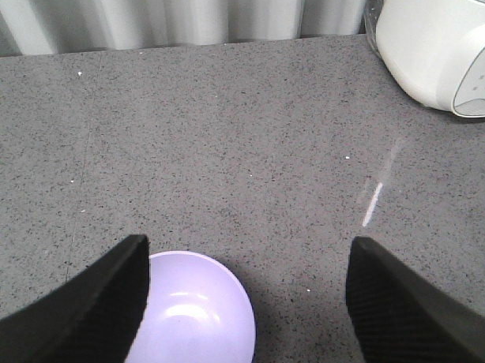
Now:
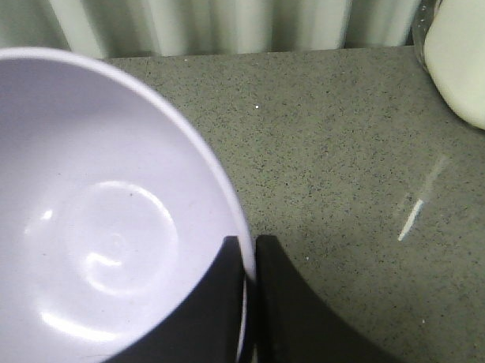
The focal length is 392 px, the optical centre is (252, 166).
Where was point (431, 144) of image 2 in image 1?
[387, 125]
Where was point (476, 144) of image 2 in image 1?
[429, 123]
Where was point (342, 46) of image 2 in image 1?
[297, 36]
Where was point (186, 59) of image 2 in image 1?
[141, 52]
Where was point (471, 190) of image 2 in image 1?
[427, 166]
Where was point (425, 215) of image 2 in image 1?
[384, 191]
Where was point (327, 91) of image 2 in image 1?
[285, 79]
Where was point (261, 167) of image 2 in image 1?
[222, 155]
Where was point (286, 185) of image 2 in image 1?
[248, 171]
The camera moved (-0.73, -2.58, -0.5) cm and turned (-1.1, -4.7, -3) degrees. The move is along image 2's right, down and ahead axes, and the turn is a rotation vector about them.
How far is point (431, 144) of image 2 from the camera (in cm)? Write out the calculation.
In image 1: (387, 125)
Lens distortion: small
Without the rotation = (387, 125) rotated by (1.1, 4.7, 3) degrees = (427, 124)
Shift in y = 124 - 144 = -20 px
Pixels from centre = 124 - 166 = -42 px
Depth = (focal length × move down - pixels from centre × move ahead) / shift = (392 × (-2.58) - (-42) × (-0.5)) / (-20) = (-1011.36 - 21) / (-20) = -1032.36 / (-20) = 51.6 cm
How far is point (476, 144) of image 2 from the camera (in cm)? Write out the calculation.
In image 1: (429, 123)
Lens distortion: small
Without the rotation = (429, 123) rotated by (1.1, 4.7, 3) degrees = (472, 124)
Shift in y = 124 - 144 = -20 px
Pixels from centre = 124 - 166 = -42 px
Depth = (focal length × move down - pixels from centre × move ahead) / shift = (392 × (-2.58) - (-42) × (-0.5)) / (-20) = (-1011.36 - 21) / (-20) = -1032.36 / (-20) = 51.6 cm
